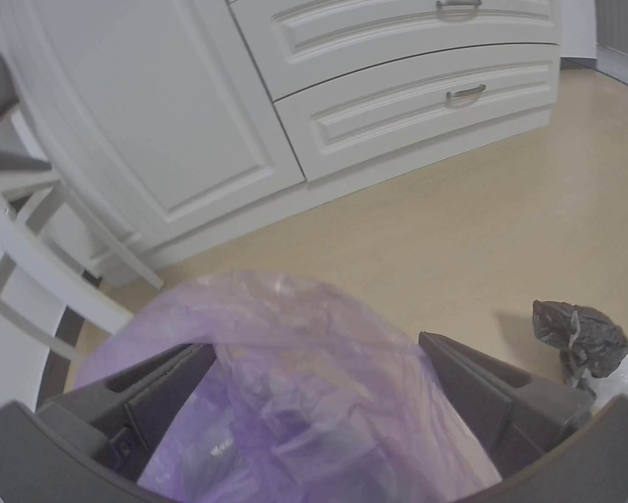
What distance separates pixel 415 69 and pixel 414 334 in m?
0.456

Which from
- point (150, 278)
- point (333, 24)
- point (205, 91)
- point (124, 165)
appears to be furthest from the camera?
point (150, 278)

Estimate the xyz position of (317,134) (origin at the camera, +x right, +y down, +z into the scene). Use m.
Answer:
(0.008, -0.224, 0.387)

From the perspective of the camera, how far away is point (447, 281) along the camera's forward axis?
0.315 m

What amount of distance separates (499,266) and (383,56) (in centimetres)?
40.4

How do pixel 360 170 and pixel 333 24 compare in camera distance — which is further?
pixel 360 170

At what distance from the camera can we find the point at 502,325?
0.243 meters

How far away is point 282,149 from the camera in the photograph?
0.401m

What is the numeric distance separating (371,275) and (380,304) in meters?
0.055

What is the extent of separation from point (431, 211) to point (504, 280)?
0.190 m

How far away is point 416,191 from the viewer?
1.493ft

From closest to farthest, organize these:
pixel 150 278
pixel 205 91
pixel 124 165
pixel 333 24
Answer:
pixel 333 24 → pixel 205 91 → pixel 124 165 → pixel 150 278

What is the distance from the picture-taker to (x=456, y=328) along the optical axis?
0.270 metres

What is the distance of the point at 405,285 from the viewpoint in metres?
0.338

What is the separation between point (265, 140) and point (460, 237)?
0.402m

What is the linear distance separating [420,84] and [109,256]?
916mm

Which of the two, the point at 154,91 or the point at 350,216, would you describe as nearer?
the point at 154,91

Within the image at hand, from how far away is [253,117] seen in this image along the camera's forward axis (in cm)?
34.5

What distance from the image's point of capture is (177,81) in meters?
0.269

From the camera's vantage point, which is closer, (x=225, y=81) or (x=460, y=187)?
(x=225, y=81)

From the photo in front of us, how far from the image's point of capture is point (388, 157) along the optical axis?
0.459 metres

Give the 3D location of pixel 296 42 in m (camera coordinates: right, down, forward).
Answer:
(-0.028, -0.330, 0.259)

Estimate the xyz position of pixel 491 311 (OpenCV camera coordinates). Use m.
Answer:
(0.252, 0.091, 0.260)
